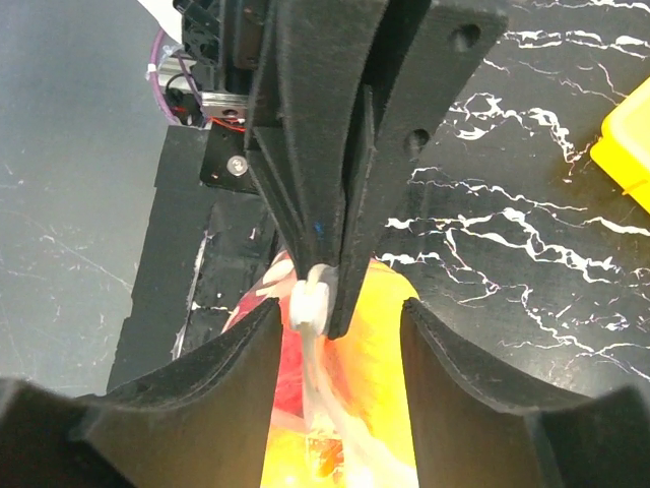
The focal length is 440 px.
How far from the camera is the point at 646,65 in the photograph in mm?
427

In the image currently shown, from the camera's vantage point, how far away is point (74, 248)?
420 millimetres

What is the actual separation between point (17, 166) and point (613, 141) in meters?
0.547

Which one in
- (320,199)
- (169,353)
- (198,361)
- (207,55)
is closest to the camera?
(198,361)

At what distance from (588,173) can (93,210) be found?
1.553ft

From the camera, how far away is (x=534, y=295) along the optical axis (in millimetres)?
389

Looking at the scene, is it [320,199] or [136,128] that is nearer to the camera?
[320,199]

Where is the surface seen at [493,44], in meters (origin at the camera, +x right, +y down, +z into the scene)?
(0.040, -0.048, 0.104)

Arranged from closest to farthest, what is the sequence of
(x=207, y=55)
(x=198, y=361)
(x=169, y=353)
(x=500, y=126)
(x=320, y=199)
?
(x=198, y=361), (x=320, y=199), (x=207, y=55), (x=169, y=353), (x=500, y=126)

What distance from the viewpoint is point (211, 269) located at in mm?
411

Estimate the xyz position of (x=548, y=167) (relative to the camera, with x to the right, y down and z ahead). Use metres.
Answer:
(0.215, -0.074, 0.412)

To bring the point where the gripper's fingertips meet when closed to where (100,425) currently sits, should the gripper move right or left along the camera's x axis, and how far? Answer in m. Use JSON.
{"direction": "left", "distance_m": 0.028}

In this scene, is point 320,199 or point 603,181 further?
point 603,181

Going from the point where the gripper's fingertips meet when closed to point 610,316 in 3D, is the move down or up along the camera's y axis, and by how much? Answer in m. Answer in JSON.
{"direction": "down", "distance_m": 0.045}

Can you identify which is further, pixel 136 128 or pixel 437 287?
pixel 136 128

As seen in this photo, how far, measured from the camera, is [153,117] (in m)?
0.443

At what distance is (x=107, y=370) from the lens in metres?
0.396

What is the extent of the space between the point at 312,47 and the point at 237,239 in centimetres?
32.9

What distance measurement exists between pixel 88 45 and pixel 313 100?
1.505ft

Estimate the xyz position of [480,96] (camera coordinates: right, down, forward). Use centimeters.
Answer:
(15.5, -14.7, 43.0)

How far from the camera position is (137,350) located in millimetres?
398

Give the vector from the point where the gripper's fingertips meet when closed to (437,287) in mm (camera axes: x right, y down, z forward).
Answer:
(97, 19, 247)

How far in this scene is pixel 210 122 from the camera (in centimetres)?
44.3

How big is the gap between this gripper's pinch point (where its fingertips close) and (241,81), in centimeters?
8.9

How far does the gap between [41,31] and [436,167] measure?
431mm

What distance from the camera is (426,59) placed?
0.345 ft
